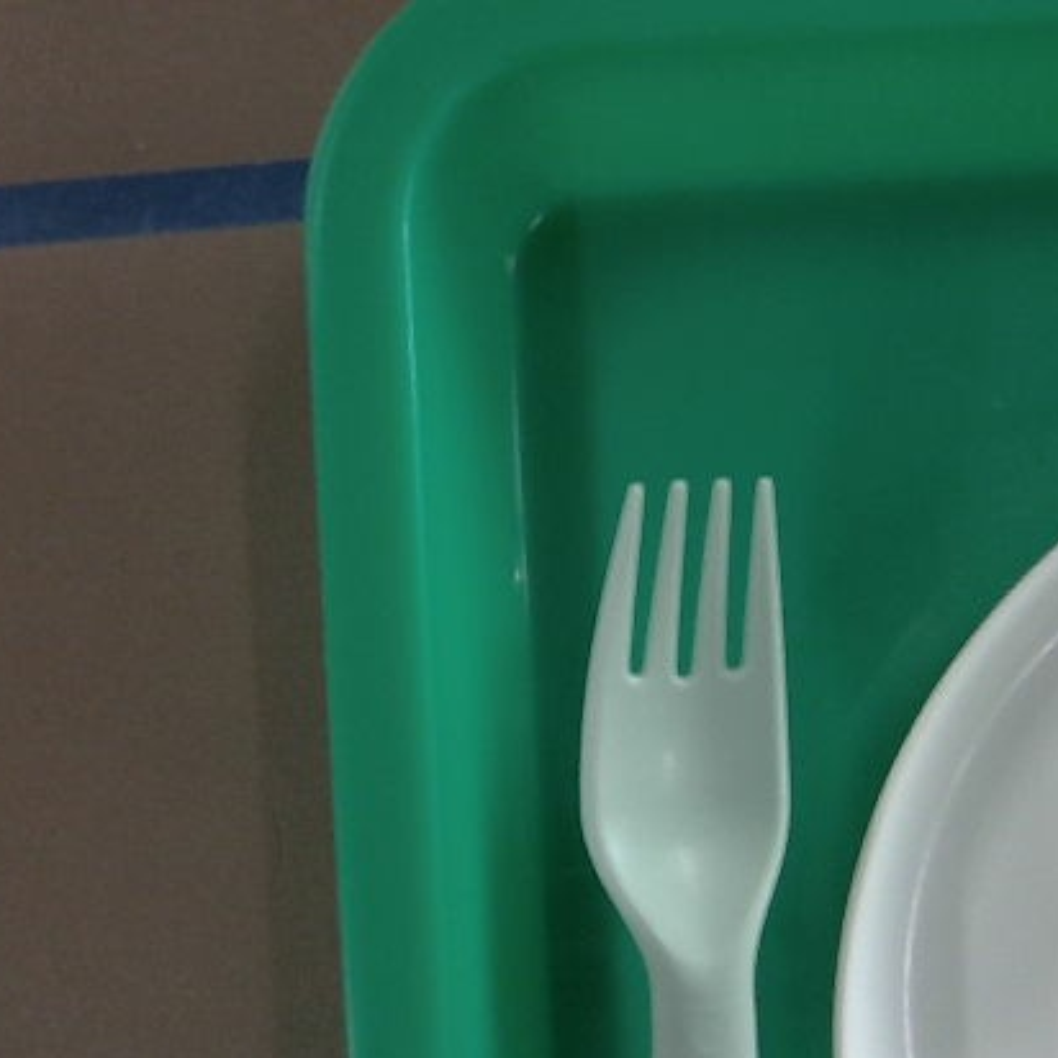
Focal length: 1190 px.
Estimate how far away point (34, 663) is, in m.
0.199
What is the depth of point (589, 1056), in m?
0.190
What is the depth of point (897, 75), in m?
0.164
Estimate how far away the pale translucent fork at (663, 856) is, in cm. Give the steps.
True span: about 2.6 cm
Endpoints: (591, 856), (781, 856)
Span in the image = 781 - 591 = 190 px
Distance from the camera = focal length * true span / span in the image = 1190 * 2.6 / 190 = 16.3 cm
